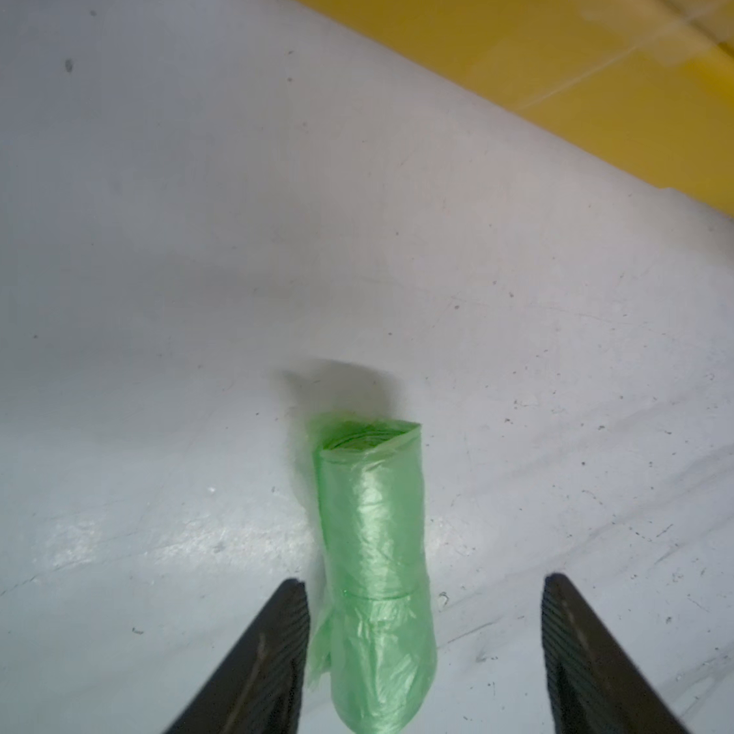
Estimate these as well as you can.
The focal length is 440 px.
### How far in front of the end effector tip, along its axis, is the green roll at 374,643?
3.0cm

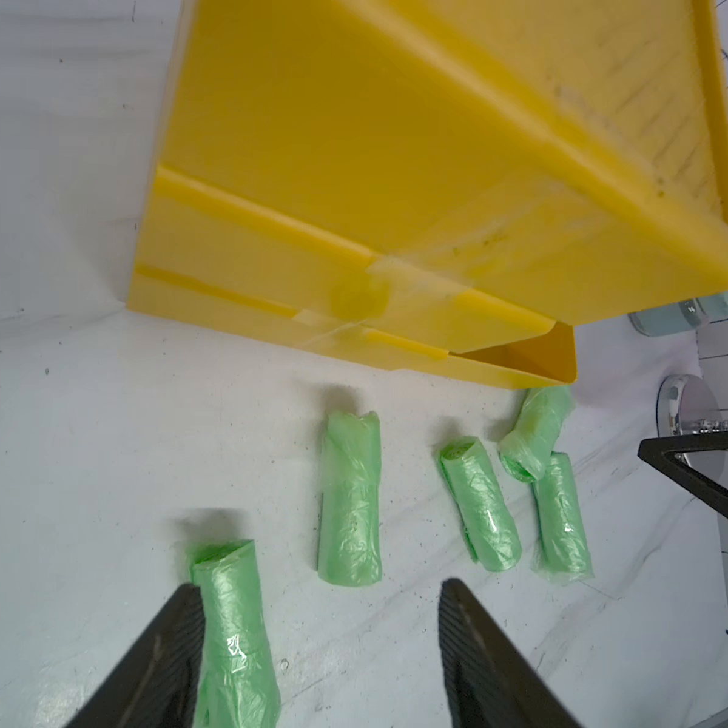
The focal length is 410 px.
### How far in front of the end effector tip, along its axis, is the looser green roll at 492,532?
18.2cm

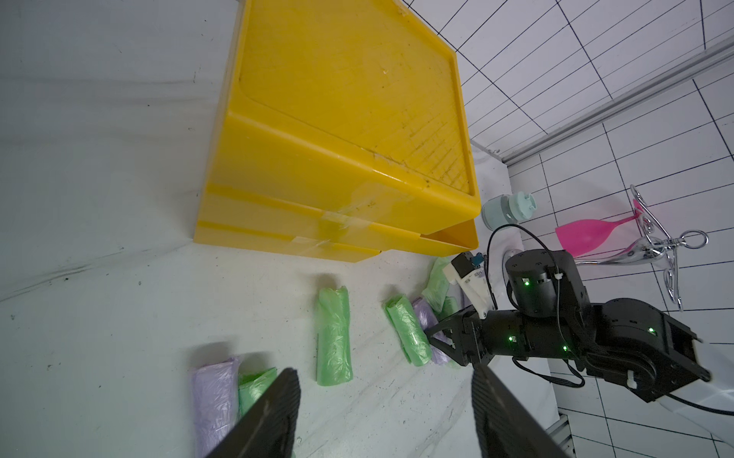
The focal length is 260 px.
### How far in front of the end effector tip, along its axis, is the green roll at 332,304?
18.1cm

